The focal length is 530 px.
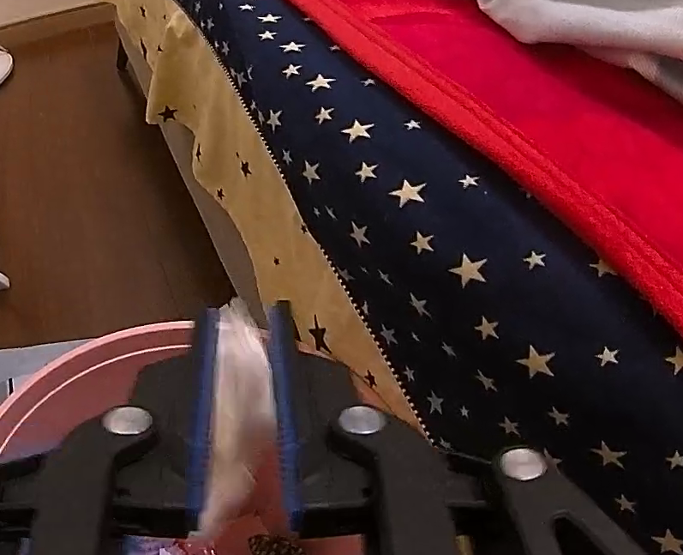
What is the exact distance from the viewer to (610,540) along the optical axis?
59mm

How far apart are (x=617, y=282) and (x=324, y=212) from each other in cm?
14.0

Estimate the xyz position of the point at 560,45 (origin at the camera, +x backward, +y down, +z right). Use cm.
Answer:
(-23.3, -11.0, 11.6)

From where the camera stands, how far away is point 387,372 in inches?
10.70

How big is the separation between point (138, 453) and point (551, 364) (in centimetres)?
13.0

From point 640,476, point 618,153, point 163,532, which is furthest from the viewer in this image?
point 618,153

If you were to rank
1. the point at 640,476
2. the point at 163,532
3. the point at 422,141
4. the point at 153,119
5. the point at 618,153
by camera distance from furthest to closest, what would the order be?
1. the point at 153,119
2. the point at 422,141
3. the point at 618,153
4. the point at 640,476
5. the point at 163,532

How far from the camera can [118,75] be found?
1156 millimetres

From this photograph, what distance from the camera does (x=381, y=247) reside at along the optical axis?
0.214 meters

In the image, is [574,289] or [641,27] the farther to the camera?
[641,27]

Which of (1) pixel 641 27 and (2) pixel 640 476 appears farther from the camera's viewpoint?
(1) pixel 641 27

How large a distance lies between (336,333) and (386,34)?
165 millimetres

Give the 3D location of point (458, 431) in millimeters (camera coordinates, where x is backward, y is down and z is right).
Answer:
(-224, 69, 53)

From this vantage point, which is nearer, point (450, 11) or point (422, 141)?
point (422, 141)

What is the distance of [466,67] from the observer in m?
0.223

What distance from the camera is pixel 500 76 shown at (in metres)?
0.216

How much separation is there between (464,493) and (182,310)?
66.7 cm

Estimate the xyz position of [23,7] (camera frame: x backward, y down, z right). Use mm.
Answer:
(-1190, -782, -919)

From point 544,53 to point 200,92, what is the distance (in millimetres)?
303

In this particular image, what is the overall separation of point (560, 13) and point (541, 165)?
0.309 feet

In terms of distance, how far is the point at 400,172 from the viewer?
0.675 feet

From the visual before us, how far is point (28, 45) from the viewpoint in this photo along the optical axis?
1261mm

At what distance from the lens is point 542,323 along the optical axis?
0.162 metres
